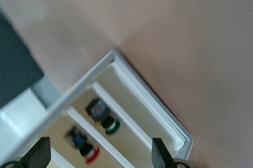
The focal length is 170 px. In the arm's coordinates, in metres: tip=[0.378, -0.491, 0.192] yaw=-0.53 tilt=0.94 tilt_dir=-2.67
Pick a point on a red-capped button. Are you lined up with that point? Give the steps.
Red-capped button: at (84, 145)
Where the gripper would land if it went straight down: (178, 44)
Gap right in the image ≈ -0.080 m
Gap up in the image ≈ -0.181 m
Image right, in the arm's axes = (cos(yaw), sin(yaw)) = (cos(-0.53), sin(-0.53)) = (0.863, -0.506)
Image up, in the arm's axes = (-sin(yaw), cos(yaw)) = (0.506, 0.863)
Move = gap right × image right + gap up × image up = -0.080 × (0.863, -0.506) + (-0.181) × (0.506, 0.863) = (-0.161, -0.116) m
Target = tip + move = (0.378, -0.491) + (-0.161, -0.116) = (0.217, -0.607) m
Distance to move = √((-0.161)² + (-0.116)²) = 0.198 m
Lined up (within 0.02 m)? 0.198 ≥ 0.02, so no
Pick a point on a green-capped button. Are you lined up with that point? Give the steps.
Green-capped button: at (104, 117)
Where the gripper would land if it went straight down: (178, 44)
Gap right in the image ≈ -0.074 m
Gap up in the image ≈ -0.143 m
Image right, in the arm's axes = (cos(yaw), sin(yaw)) = (cos(-0.53), sin(-0.53)) = (0.863, -0.506)
Image up, in the arm's axes = (-sin(yaw), cos(yaw)) = (0.506, 0.863)
Move = gap right × image right + gap up × image up = -0.074 × (0.863, -0.506) + (-0.143) × (0.506, 0.863) = (-0.136, -0.086) m
Target = tip + move = (0.378, -0.491) + (-0.136, -0.086) = (0.242, -0.577) m
Distance to move = √((-0.136)² + (-0.086)²) = 0.161 m
Lined up (within 0.02 m)? 0.161 ≥ 0.02, so no
